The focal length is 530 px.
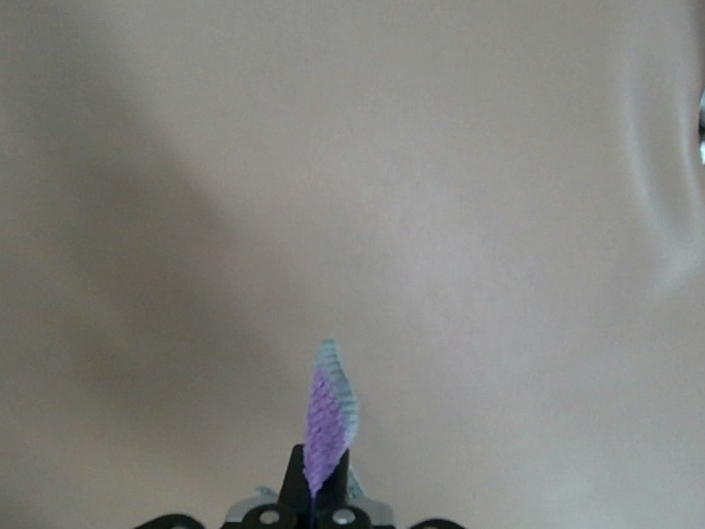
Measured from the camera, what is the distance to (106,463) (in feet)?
1.852

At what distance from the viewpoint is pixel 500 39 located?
461 mm

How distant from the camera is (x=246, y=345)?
0.538 metres

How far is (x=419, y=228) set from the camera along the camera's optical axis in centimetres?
51.9

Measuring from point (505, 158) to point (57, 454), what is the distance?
21.54 inches

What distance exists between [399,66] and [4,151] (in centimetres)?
32.7

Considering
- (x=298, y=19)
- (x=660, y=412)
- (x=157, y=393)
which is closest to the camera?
(x=298, y=19)

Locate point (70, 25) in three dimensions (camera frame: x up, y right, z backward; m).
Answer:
(0.177, -0.210, -0.404)

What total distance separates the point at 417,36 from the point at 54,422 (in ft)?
1.668

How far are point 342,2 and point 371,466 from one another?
494 millimetres

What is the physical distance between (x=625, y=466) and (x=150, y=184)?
0.696 metres

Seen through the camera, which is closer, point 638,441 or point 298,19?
point 298,19

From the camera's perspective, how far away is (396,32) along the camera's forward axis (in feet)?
1.461

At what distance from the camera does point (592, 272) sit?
0.573 metres

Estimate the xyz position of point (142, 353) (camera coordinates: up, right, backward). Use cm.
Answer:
(-8.9, -20.8, -52.1)

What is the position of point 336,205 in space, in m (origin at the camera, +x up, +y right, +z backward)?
(0.054, -0.015, -0.495)

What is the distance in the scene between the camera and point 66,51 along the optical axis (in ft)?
1.345

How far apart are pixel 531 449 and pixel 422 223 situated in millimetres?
353

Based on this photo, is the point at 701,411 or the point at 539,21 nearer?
the point at 539,21

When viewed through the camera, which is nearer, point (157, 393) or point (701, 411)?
point (157, 393)

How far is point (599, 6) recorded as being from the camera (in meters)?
0.465

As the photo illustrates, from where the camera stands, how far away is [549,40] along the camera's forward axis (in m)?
0.468

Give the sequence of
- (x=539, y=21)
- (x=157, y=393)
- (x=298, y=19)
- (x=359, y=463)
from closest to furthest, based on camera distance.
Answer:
(x=298, y=19) → (x=539, y=21) → (x=157, y=393) → (x=359, y=463)
